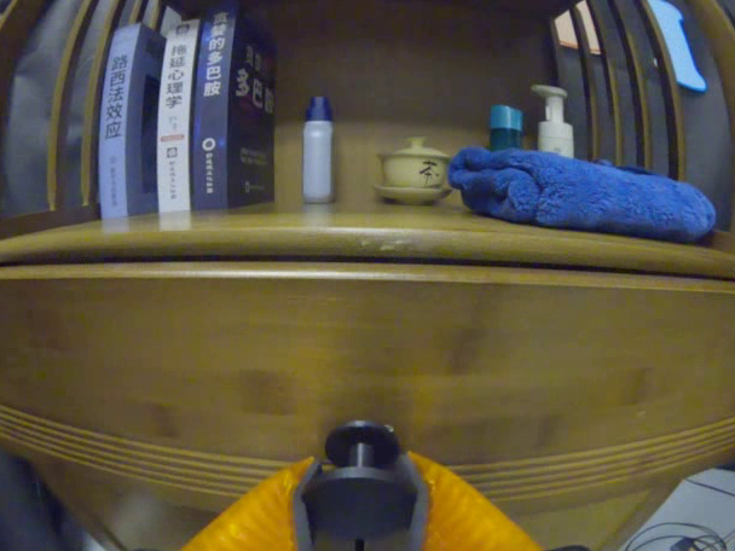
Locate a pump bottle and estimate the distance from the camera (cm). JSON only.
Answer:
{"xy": [551, 120], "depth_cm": 41.1}

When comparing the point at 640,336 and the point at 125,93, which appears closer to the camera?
the point at 640,336

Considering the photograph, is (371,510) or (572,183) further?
(572,183)

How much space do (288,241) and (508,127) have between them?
0.357 meters

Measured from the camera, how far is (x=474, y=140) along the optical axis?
0.504 meters

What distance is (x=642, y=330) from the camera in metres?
0.147

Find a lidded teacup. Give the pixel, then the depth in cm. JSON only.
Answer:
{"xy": [412, 167], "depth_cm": 39.7}

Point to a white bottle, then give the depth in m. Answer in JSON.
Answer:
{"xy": [317, 150], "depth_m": 0.409}

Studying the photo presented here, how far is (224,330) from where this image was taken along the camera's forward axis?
14.5cm

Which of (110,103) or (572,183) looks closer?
(572,183)

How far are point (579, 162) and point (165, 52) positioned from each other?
435 mm

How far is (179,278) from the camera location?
0.142 m

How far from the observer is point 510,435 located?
0.514ft

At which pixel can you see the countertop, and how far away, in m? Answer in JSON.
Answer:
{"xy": [259, 232], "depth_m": 0.176}

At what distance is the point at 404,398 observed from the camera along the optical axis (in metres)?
0.150

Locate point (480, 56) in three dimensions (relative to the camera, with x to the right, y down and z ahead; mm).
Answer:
(159, -366, 467)

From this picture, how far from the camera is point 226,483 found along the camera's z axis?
0.521ft

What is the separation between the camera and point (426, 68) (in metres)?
0.476

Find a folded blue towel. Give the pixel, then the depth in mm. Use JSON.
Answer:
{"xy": [579, 193], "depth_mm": 206}

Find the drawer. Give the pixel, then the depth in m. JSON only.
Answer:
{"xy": [356, 360], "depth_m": 0.147}

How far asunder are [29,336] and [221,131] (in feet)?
0.905

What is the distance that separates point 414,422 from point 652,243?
187 millimetres

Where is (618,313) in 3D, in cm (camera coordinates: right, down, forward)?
(10.8, 1.6, 14.5)
